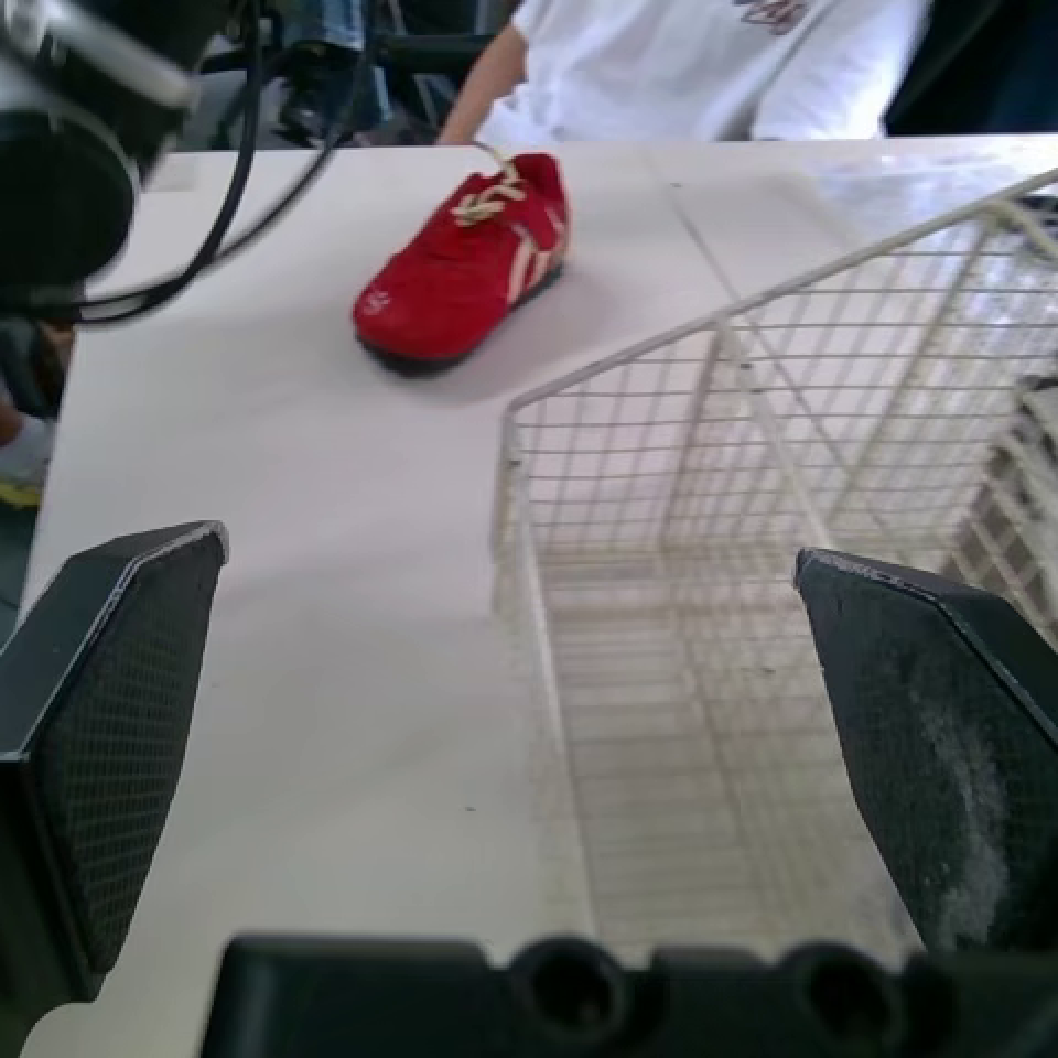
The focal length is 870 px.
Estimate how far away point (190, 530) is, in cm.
9.3
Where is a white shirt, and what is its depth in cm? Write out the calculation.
Location: (702, 67)
Endpoints: (470, 74), (902, 74)
Span in the image = 902 - 470 = 432 px
Physical span ≈ 45.7 cm
Distance = focal length × physical span / span in the image = 870 × 45.7 / 432 = 92.0 cm
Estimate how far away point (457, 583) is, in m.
0.355
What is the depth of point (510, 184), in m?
0.457
